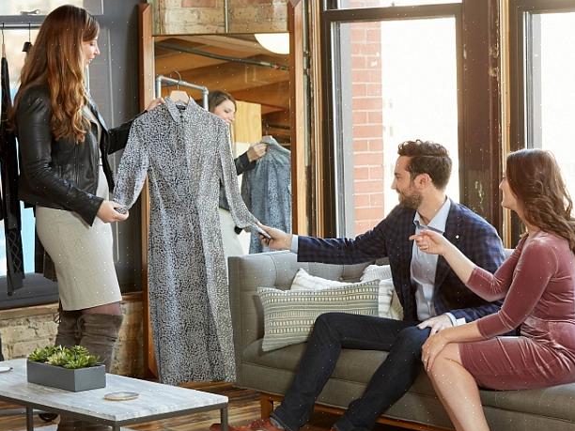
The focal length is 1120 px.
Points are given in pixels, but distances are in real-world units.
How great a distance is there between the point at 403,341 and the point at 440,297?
333 millimetres

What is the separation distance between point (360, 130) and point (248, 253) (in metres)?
0.80

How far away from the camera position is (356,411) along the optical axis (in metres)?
3.78

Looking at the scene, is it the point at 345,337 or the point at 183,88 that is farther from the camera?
the point at 183,88

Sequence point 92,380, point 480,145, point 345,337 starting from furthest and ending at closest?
point 480,145 > point 345,337 > point 92,380

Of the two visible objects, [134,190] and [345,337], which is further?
[134,190]

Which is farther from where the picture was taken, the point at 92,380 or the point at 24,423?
the point at 24,423

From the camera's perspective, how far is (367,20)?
17.3ft

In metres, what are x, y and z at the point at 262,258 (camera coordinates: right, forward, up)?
(-0.10, 4.56, -0.18)

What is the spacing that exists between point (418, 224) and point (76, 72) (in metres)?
1.35

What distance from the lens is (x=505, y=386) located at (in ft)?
11.6

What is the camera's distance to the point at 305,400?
3.91 metres

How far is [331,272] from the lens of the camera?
4793mm

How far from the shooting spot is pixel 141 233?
18.7 feet

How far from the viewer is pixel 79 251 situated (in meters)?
4.06

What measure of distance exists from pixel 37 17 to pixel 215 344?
1.79m

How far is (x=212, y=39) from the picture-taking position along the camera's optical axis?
5.40 metres

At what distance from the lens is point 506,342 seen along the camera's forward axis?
11.5ft

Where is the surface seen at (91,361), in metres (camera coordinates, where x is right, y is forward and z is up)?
(-0.59, 3.41, -0.44)

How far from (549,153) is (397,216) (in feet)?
2.75

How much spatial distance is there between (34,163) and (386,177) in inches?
76.2

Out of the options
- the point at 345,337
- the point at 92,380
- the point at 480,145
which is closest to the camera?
the point at 92,380

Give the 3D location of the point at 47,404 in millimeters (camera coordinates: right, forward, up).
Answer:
(-680, 3186, -535)
